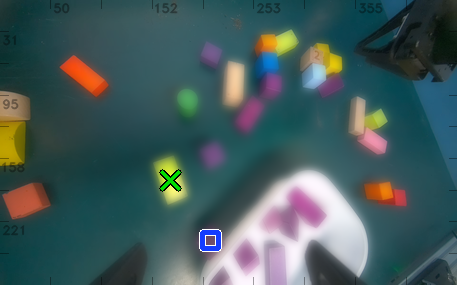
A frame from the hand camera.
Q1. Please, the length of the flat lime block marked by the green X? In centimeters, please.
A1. 5.8

